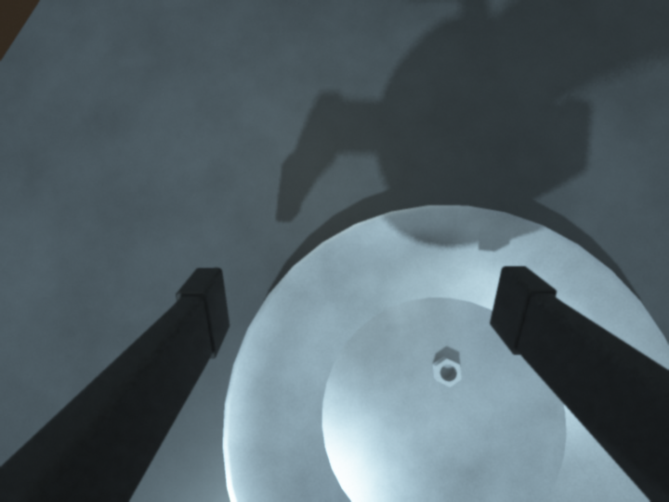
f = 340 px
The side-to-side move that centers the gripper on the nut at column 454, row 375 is 5.5 centimeters right.
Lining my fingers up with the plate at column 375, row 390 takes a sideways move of 1.3 centimeters right.
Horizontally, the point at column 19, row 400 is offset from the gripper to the left.
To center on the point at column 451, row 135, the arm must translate right.
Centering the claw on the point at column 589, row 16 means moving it 15.1 centimeters right and 12.2 centimeters up.
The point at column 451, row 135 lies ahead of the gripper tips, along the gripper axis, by 10.0 centimeters.
